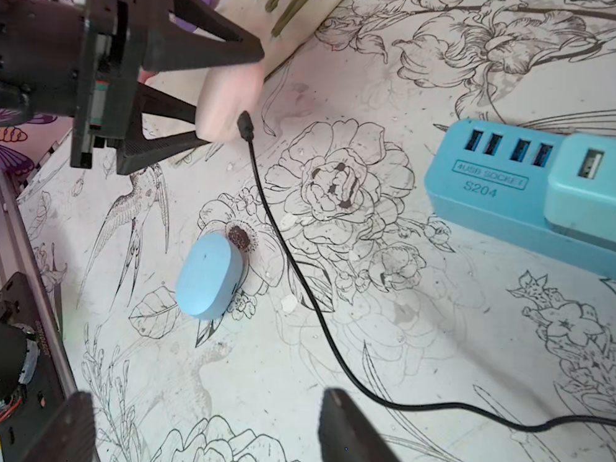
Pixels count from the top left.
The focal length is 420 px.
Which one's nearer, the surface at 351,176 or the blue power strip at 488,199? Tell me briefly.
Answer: The blue power strip at 488,199, I think.
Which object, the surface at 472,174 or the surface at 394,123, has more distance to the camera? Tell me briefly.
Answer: The surface at 394,123 is deeper.
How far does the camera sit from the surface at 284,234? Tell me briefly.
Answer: That's 0.316 meters.
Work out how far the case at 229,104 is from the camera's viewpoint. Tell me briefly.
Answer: Around 0.234 meters.
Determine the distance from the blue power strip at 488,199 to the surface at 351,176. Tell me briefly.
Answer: roughly 0.094 meters
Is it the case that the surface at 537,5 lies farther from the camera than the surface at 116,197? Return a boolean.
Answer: false
